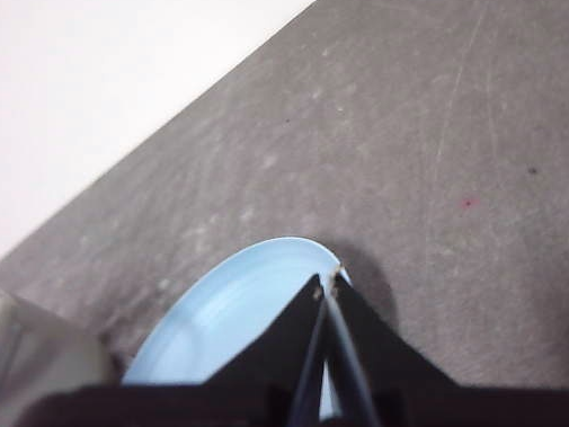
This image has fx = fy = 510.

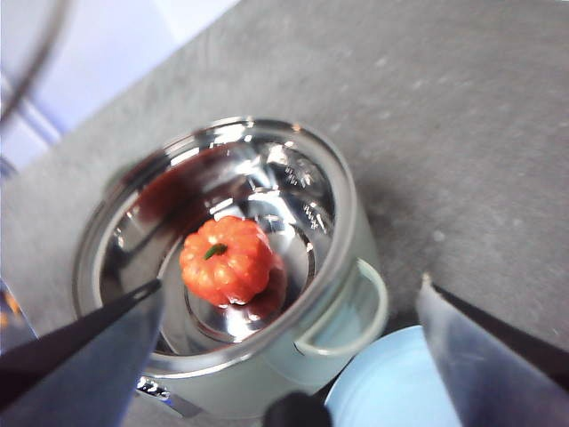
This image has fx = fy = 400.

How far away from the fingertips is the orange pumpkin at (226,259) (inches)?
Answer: 7.9 inches
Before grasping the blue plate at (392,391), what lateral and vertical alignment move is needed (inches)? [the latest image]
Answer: 3.2 inches right and 7.2 inches down
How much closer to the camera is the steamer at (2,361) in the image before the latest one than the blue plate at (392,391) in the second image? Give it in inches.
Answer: 2.3 inches
